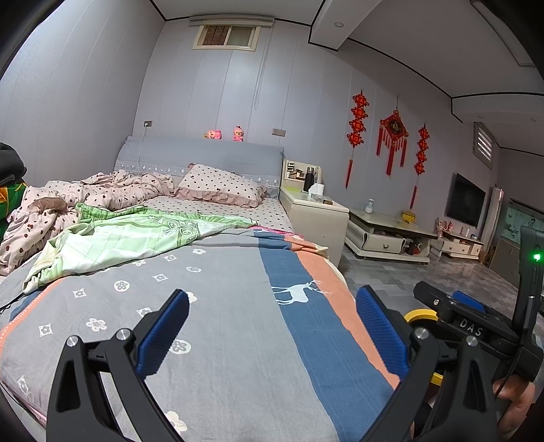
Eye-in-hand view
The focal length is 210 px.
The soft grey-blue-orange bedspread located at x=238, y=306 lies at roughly 0.47 m from the camera.
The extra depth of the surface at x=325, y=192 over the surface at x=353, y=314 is 2.13 m.
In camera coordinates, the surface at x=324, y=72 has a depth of 2.09 m.
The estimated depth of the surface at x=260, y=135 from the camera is 2.33 m.
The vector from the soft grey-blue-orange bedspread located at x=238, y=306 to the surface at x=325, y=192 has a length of 2.37 m.
